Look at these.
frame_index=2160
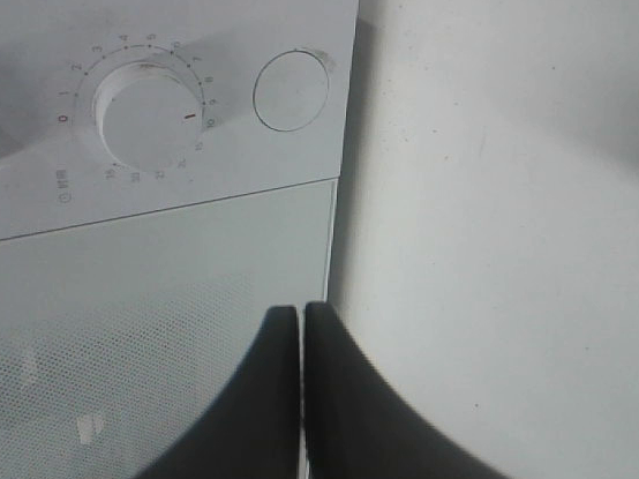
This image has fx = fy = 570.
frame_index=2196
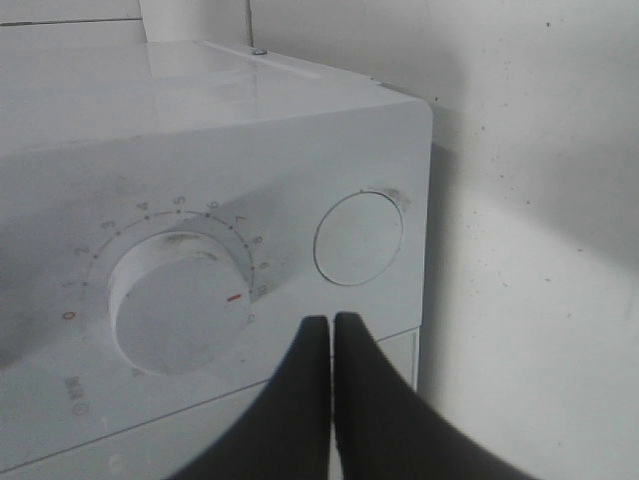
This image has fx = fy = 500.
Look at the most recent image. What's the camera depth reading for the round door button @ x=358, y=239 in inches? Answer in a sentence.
I'd say 6.8 inches.
